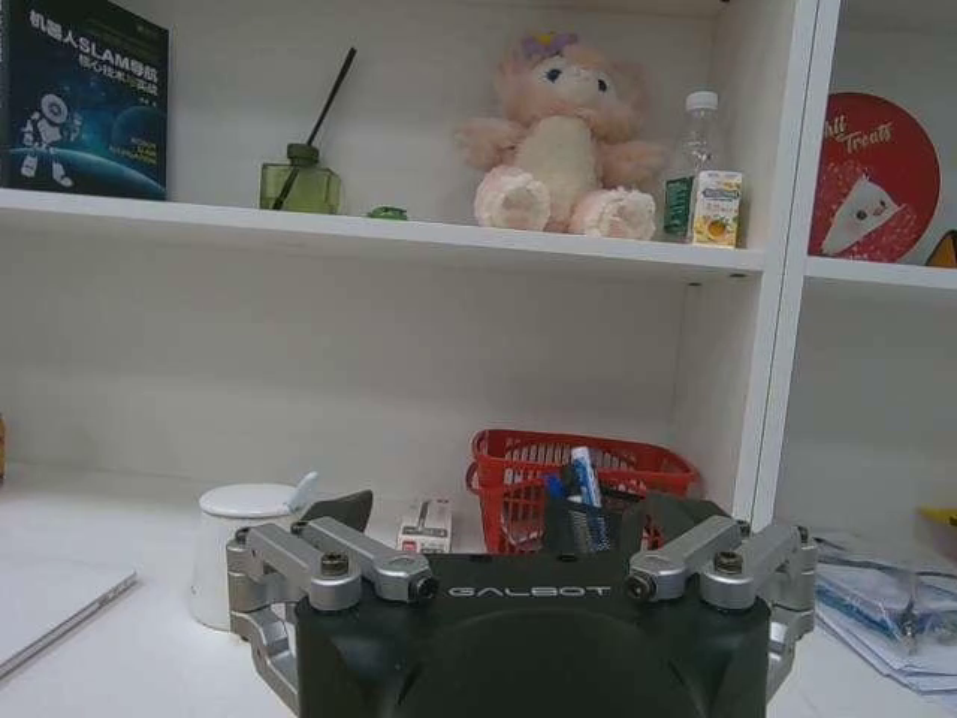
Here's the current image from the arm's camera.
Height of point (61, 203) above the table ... 33.0 cm
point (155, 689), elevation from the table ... 0.0 cm
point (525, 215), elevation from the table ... 35.8 cm
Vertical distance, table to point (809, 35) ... 52.6 cm
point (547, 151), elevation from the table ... 44.3 cm
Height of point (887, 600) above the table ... 3.5 cm
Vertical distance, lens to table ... 25.7 cm
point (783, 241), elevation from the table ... 34.8 cm
